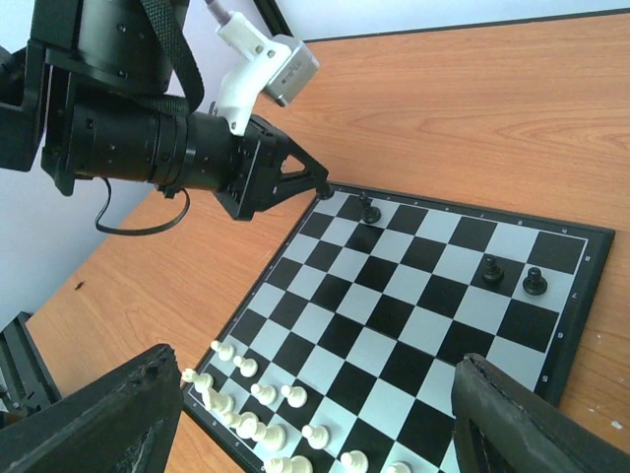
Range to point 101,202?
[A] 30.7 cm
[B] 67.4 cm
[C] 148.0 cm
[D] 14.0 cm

[B]

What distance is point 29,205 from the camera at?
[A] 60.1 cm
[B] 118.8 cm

[A]

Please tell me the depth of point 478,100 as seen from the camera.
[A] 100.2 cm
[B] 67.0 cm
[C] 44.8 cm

[C]

